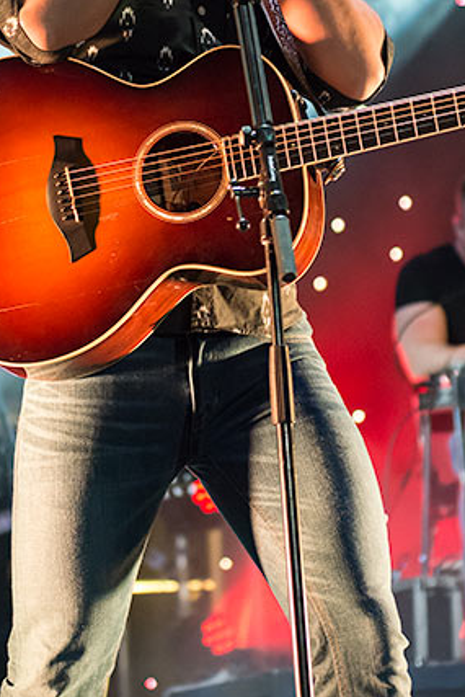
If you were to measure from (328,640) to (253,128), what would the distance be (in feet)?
2.18

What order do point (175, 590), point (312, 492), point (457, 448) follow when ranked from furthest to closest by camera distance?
1. point (175, 590)
2. point (457, 448)
3. point (312, 492)

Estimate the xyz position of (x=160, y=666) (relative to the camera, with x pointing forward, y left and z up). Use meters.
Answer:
(6.27, 0.25, -1.11)

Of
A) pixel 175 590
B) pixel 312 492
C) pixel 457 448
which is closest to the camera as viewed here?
pixel 312 492

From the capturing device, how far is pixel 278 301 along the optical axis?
6.69 feet

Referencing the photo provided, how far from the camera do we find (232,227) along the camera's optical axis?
7.61 ft

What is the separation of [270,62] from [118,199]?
0.91ft

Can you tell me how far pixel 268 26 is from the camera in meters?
2.41

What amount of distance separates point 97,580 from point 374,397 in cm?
478

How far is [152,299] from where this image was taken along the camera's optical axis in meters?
2.32

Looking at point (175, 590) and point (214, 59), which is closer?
point (214, 59)

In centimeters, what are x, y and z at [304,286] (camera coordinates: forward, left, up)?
(696, -28, 24)

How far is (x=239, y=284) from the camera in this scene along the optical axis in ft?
7.65

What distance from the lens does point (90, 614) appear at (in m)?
2.31

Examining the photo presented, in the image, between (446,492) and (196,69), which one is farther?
(446,492)

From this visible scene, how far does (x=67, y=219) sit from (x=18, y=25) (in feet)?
0.90

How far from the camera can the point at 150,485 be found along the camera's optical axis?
2347mm

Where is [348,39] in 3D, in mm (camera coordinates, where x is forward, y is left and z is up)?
(2379, -158, 418)

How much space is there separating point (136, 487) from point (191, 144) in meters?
0.46

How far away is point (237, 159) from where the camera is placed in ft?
7.61

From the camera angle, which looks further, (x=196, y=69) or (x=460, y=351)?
(x=460, y=351)

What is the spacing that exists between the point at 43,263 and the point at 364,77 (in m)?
0.51

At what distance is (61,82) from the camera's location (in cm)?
242
